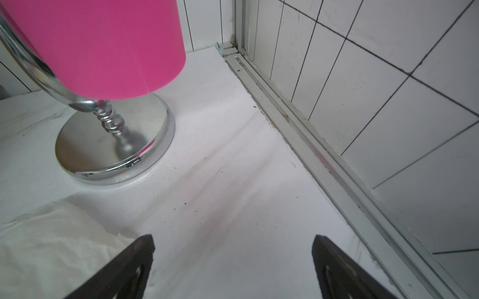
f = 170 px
How distant is the silver stand at (114, 144) from the gripper fingertips? Answer in inches. Tell me briefly.
Answer:
The silver stand at (114, 144) sits 7.9 inches from the gripper's fingertips.
